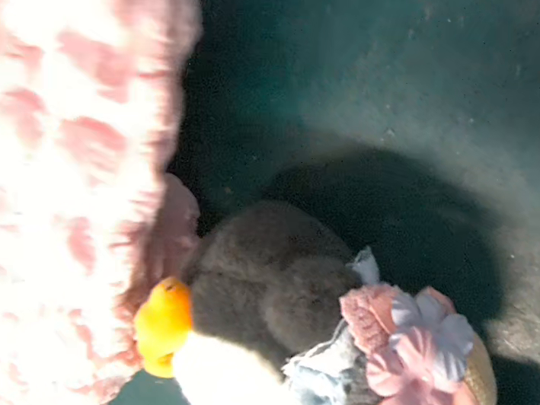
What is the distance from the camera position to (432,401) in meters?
0.136

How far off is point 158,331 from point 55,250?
0.042 meters

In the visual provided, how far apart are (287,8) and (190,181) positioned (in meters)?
0.082

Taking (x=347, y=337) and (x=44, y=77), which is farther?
(x=44, y=77)

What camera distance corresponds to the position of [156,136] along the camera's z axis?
0.163m

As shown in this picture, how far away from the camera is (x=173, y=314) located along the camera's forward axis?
164 millimetres

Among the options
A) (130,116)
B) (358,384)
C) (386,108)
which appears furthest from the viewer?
(386,108)

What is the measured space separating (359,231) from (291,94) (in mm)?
57

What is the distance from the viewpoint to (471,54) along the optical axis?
0.167 metres

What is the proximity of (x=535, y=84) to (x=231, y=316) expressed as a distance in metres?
0.120

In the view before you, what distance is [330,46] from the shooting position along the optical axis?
0.192 m

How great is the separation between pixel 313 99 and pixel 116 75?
73 mm

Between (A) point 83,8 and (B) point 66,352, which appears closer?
(A) point 83,8

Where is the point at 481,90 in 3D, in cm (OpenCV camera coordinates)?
(7.3, -3.6, 16.7)

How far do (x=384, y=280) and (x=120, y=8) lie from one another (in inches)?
4.88

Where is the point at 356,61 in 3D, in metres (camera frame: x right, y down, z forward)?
(0.033, -0.049, 0.188)

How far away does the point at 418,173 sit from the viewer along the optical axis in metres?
0.183

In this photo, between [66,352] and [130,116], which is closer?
[130,116]

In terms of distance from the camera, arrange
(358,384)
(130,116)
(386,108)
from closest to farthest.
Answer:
1. (358,384)
2. (130,116)
3. (386,108)

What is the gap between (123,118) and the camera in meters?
0.162

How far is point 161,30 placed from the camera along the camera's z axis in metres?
0.152

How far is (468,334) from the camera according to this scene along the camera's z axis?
0.144m

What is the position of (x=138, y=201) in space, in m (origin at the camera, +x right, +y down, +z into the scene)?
(-0.039, 0.000, 0.169)
